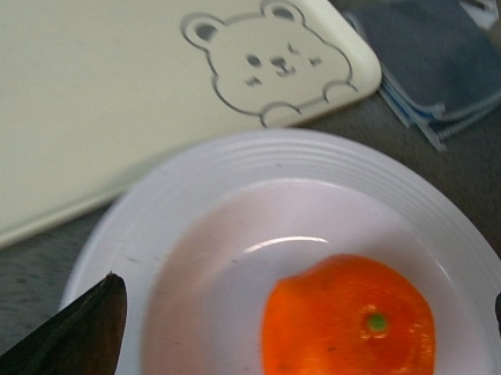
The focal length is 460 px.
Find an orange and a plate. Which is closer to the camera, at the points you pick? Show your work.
Orange: at (348, 327), depth ≈ 17.1 cm
Plate: at (241, 210), depth ≈ 22.1 cm
Depths: 17.1 < 22.1
Closer: orange
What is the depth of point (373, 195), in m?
0.24
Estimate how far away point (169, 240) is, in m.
0.20
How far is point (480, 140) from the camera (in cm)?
34.2
